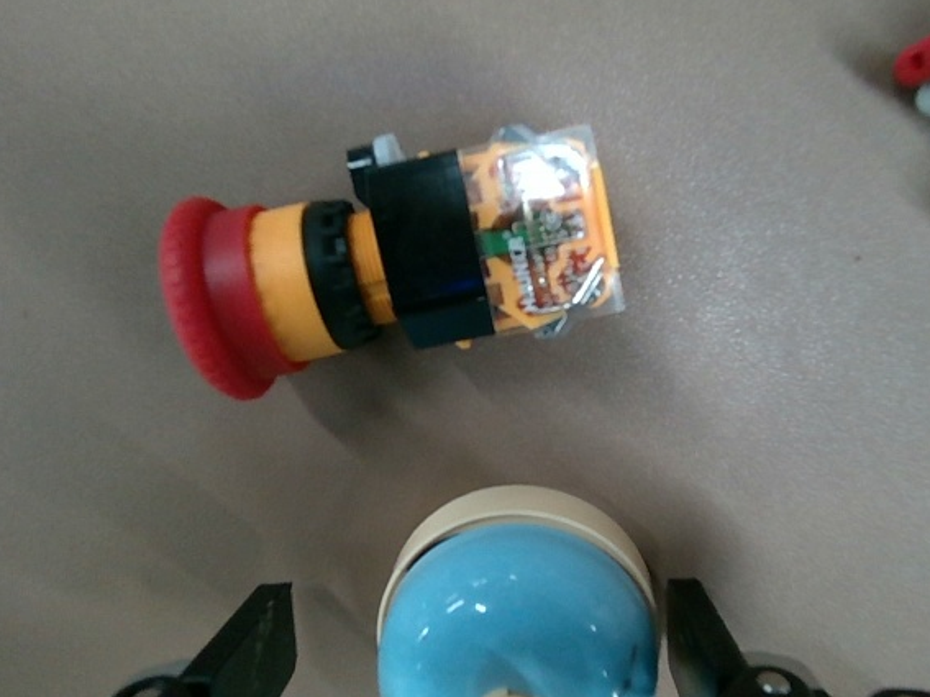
Which vertical direction in the image leads the gripper away from the red-and-orange push button at 389,279? -> Down
gripper needs to line up with the red-and-orange push button at 389,279 — move left or right? -> Left
